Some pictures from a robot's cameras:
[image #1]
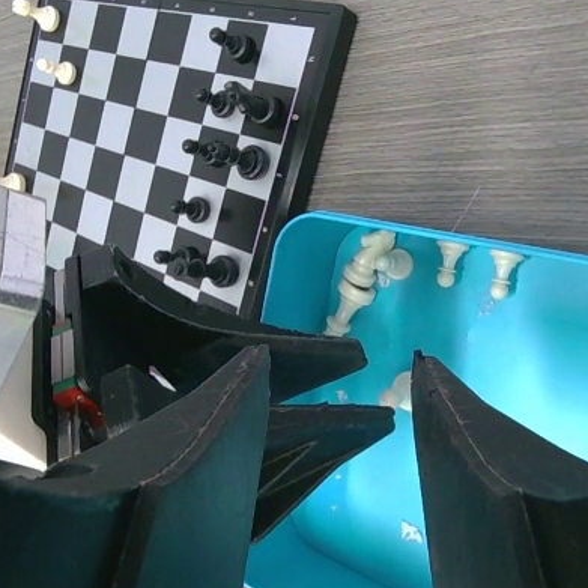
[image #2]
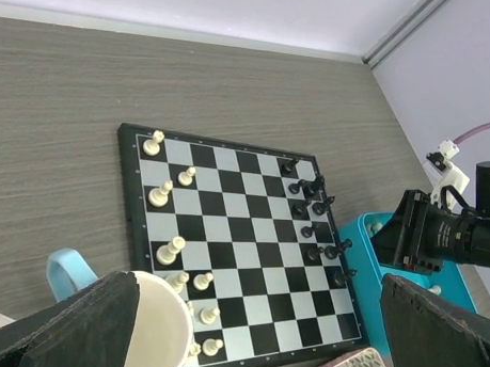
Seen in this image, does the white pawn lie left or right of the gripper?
left
